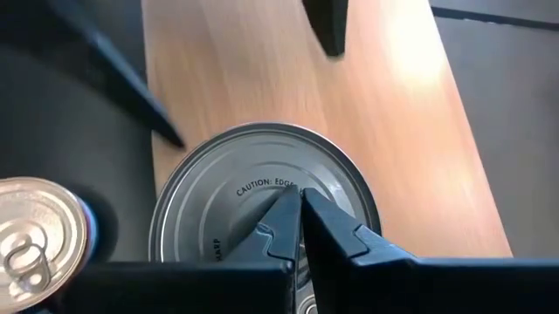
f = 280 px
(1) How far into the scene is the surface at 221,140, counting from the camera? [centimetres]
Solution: Roughly 10.7 centimetres.
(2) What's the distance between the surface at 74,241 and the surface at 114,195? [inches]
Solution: Around 2.2 inches.
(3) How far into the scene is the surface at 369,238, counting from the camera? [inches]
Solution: Somewhere near 2.6 inches.
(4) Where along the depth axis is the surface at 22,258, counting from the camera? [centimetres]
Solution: The depth is 18.1 centimetres.
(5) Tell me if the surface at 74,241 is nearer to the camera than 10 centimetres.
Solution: nope
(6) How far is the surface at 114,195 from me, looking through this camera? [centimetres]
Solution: Around 23.9 centimetres.
